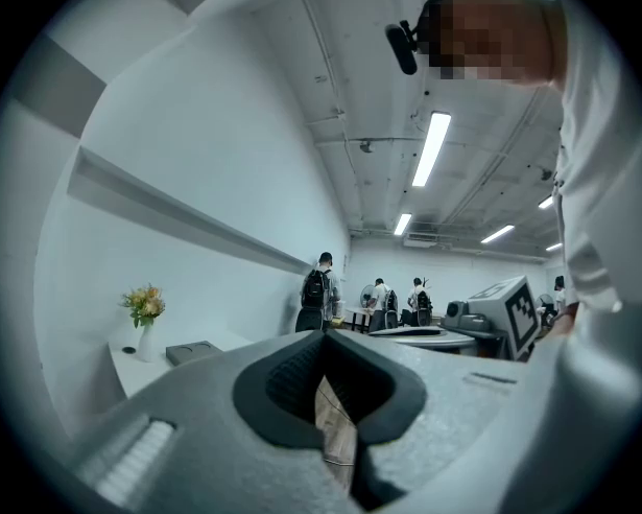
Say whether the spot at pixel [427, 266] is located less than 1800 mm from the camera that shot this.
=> No
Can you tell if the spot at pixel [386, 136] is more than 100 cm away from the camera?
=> Yes
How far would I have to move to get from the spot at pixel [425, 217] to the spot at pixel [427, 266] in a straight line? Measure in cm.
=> 166.4 cm
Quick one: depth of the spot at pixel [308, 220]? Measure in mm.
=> Depth: 1999 mm.
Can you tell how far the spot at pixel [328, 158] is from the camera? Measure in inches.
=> 89.6 in or so.
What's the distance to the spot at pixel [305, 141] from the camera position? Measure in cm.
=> Roughly 168.5 cm.
